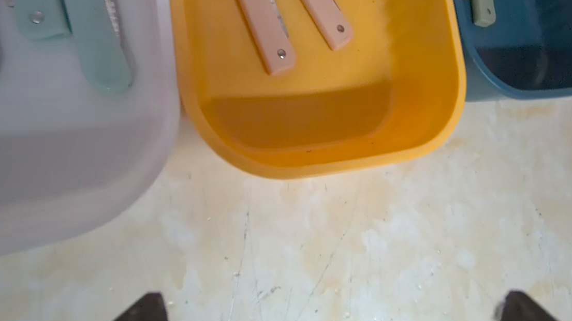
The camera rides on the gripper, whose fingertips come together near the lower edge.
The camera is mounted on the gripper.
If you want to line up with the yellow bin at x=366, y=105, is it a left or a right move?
right
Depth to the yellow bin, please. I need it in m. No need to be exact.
0.26
